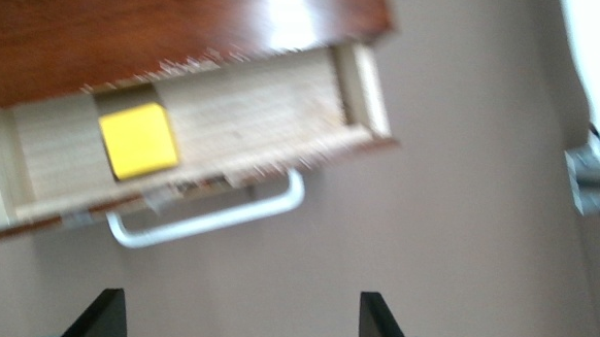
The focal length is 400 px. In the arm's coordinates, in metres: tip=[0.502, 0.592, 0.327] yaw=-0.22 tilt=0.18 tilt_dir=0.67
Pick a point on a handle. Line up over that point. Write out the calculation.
Handle: pixel (255, 210)
Going straight down, the gripper lands at: (230, 212)
Offset right in the picture ≈ 0.018 m
Offset up in the picture ≈ 0.018 m
Picture right, in the arm's axes = (cos(yaw), sin(yaw)) = (cos(-0.22), sin(-0.22)) = (0.976, -0.218)
Picture up, in the arm's axes = (-sin(yaw), cos(yaw)) = (0.218, 0.976)
Move = offset right · picture right + offset up · picture up = 0.018 · (0.976, -0.218) + 0.018 · (0.218, 0.976) = (0.021, 0.014) m
New position = tip + move = (0.502, 0.592) + (0.021, 0.014) = (0.523, 0.606) m
Distance to move = √(0.021² + 0.014²) = 0.025 m
Lined up to begin with (within 0.02 m)? 0.025 ≥ 0.02, so no
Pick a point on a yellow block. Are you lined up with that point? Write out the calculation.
Yellow block: pixel (138, 138)
Going straight down, the gripper lands at: (230, 212)
Offset right in the picture ≈ -0.075 m
Offset up in the picture ≈ 0.080 m
Picture right, in the arm's axes = (cos(yaw), sin(yaw)) = (cos(-0.22), sin(-0.22)) = (0.976, -0.218)
Picture up, in the arm's axes = (-sin(yaw), cos(yaw)) = (0.218, 0.976)
Move = offset right · picture right + offset up · picture up = -0.075 · (0.976, -0.218) + 0.080 · (0.218, 0.976) = (-0.056, 0.094) m
New position = tip + move = (0.502, 0.592) + (-0.056, 0.094) = (0.446, 0.686) m
Distance to move = √((-0.056)² + 0.094²) = 0.109 m
Lined up (within 0.02 m)? 0.109 ≥ 0.02, so no
